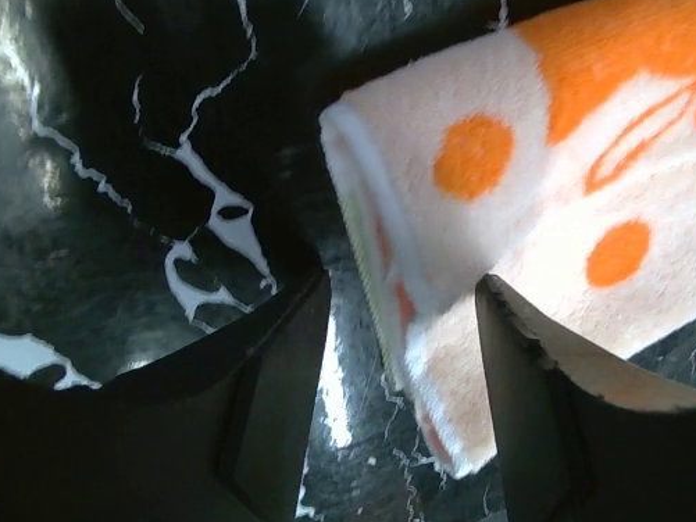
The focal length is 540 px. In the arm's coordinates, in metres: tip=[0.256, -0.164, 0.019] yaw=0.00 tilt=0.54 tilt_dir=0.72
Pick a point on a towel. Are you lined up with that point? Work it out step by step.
Towel: at (631, 152)
Going straight down, the gripper lands at: (399, 289)
Gap right in the picture ~ 0.065 m
Gap up in the picture ~ 0.034 m
Picture right, in the arm's axes = (cos(yaw), sin(yaw)) = (cos(0.00), sin(0.00)) = (1.000, 0.000)
Picture up, in the arm's axes = (-sin(yaw), cos(yaw)) = (0.000, 1.000)
Move = gap right * picture right + gap up * picture up = 0.065 * (1.000, 0.000) + 0.034 * (0.000, 1.000) = (0.065, 0.034) m
New position = tip + move = (0.256, -0.164) + (0.065, 0.034) = (0.321, -0.130) m
Distance to move = sqrt(0.065**2 + 0.034**2) = 0.073 m
Lined up (within 0.02 m)? 0.073 >= 0.02, so no
